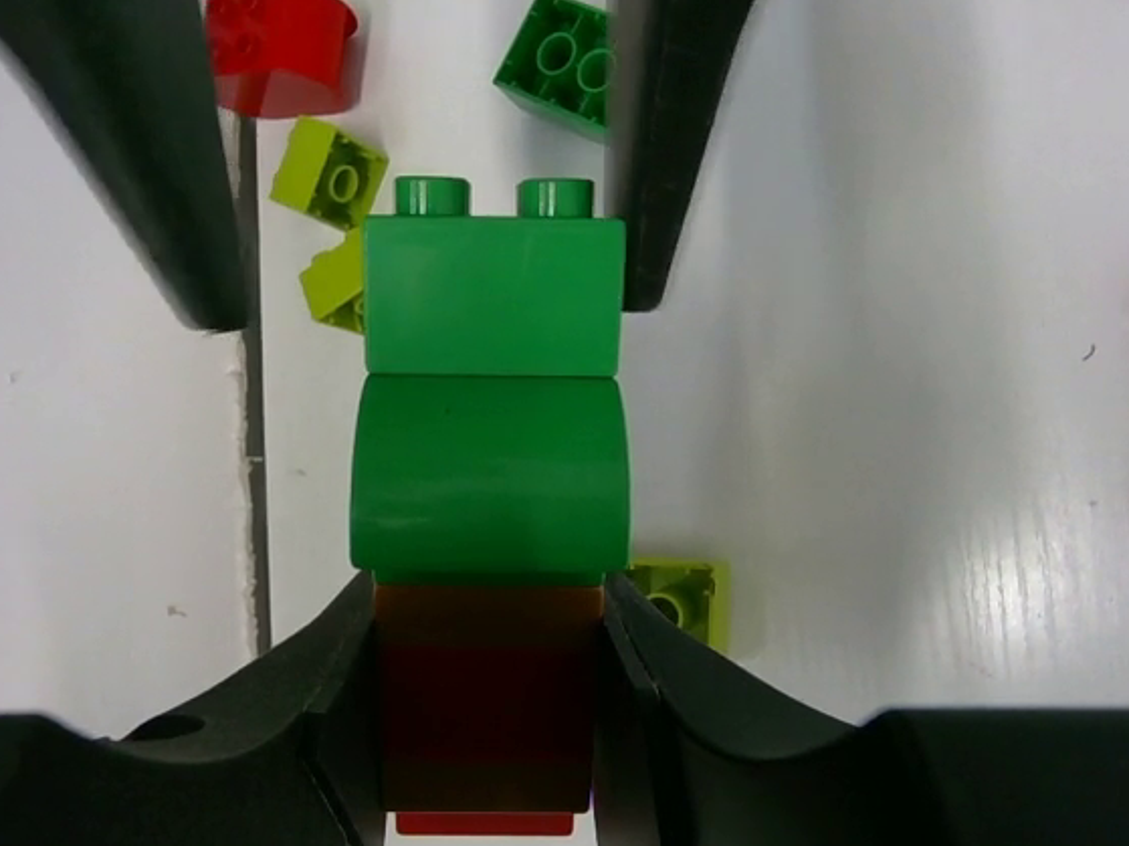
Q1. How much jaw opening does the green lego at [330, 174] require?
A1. 1.3 inches

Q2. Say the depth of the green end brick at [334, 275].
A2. 10.5 inches

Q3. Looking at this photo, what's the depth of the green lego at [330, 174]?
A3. 11.0 inches

